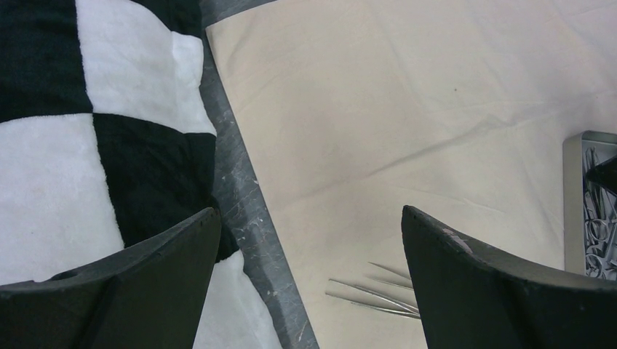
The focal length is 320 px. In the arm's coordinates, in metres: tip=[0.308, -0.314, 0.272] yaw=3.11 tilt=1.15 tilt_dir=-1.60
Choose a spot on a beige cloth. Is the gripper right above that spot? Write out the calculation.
Beige cloth: at (412, 102)
Where the gripper would land: (313, 243)
Gap right in the image ≈ 0.137 m
Gap up in the image ≈ 0.188 m
Image right, in the arm's axes = (cos(yaw), sin(yaw)) = (cos(3.11), sin(3.11)) = (-1.000, 0.032)
Image up, in the arm's axes = (-sin(yaw), cos(yaw)) = (-0.032, -1.000)
Move = gap right · image right + gap up · image up = 0.137 · (-1.000, 0.032) + 0.188 · (-0.032, -1.000) = (-0.143, -0.184) m
Goal = tip + move = (0.308, -0.314) + (-0.143, -0.184) = (0.165, -0.498) m
Distance to move = √((-0.143)² + (-0.184)²) = 0.233 m
Lined up (within 0.02 m)? 0.233 ≥ 0.02, so no
